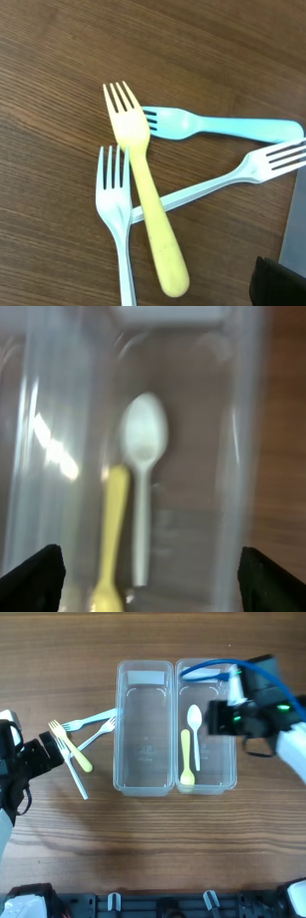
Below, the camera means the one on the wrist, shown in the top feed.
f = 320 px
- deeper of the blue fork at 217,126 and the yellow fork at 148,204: the blue fork
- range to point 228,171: 277 mm
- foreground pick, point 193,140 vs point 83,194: point 83,194
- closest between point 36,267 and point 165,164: point 36,267
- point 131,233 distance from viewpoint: 235 mm
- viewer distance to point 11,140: 215 mm
